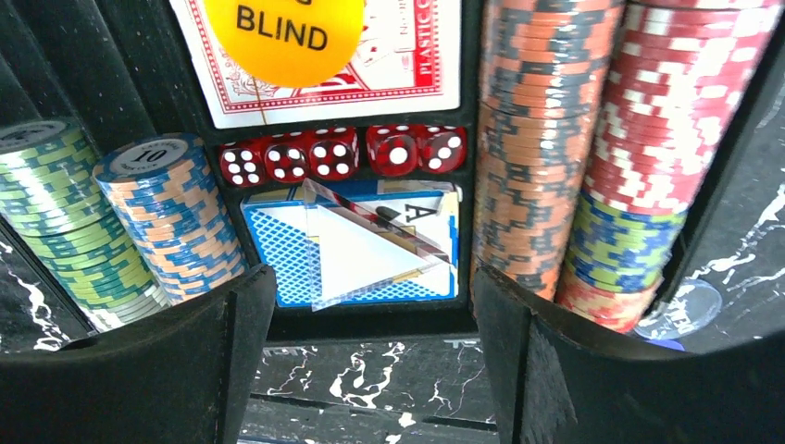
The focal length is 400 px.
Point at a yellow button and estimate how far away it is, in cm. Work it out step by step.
Location: (290, 39)
Edges: (221, 43), (357, 43)
Span in pixels = 357 - 221 = 136 px
Physical span ≈ 4.4 cm
Distance from the camera = focal length × physical span / span in pixels = 400 × 4.4 / 136 = 12.9 cm
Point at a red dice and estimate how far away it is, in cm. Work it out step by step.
Location: (333, 153)
Edges: (308, 154), (358, 154)
Span in pixels = 358 - 308 = 50 px
Physical span ≈ 1.9 cm
Distance from the camera = focal length × physical span / span in pixels = 400 × 1.9 / 50 = 15.2 cm
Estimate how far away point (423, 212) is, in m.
0.169
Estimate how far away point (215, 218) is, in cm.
16.3
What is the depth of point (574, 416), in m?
0.068
